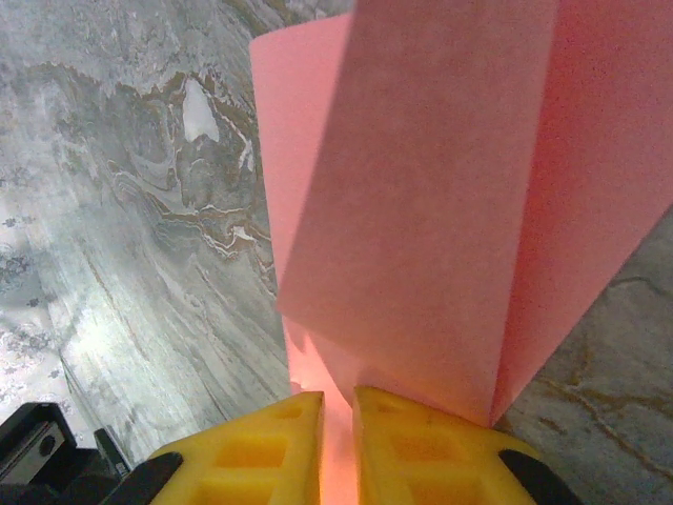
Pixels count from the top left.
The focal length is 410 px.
[request] The surface at (153, 384) — depth?
a) 9 in
b) 15 in
[reply] a)
[request] Depth reading at the surface at (84, 375)?
a) 18 in
b) 11 in
c) 30 in
[reply] a)
[request] Along the viewing direction, how far away is the surface at (343, 25)?
a) 11 in
b) 22 in
c) 6 in
d) 3 in
[reply] d)
[request] Which is closer to the camera if you compare the surface at (505, 376) and the surface at (280, 363)?
a) the surface at (505, 376)
b) the surface at (280, 363)
[reply] a)
[request] Camera-to-surface at (184, 338) range?
a) 65 in
b) 31 in
c) 15 in
d) 7 in
[reply] d)
[request] How far does the surface at (280, 363) sit from the surface at (153, 384)?
a) 3 in
b) 6 in
c) 4 in
d) 2 in
[reply] b)
